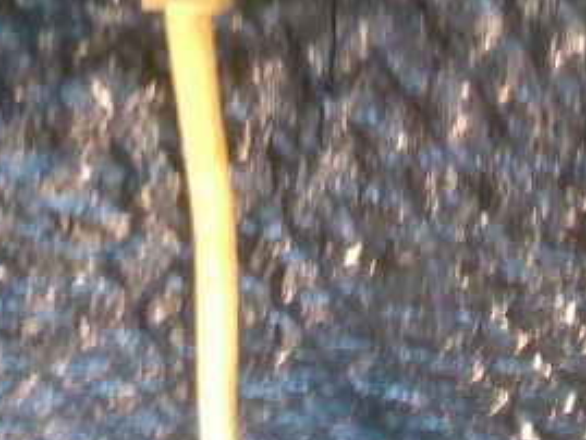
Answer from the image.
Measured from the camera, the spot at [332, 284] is 8.4 inches away.
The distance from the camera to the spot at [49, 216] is 7.6 inches.
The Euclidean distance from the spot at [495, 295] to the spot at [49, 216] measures 3.0 inches.
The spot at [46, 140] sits 7.3 inches from the camera.
